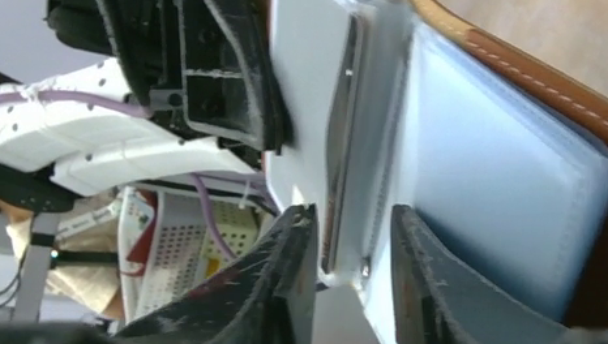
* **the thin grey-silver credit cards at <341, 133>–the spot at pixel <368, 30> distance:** 2.9 cm
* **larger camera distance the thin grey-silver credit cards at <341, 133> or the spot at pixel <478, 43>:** The thin grey-silver credit cards at <341, 133>
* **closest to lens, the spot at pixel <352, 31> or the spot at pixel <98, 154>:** The spot at pixel <352, 31>
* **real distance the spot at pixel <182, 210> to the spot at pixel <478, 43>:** 83.0 cm
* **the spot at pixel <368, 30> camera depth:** 12.5 cm
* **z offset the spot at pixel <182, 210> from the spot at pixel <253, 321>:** 82.5 cm
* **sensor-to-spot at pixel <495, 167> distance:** 10.2 cm
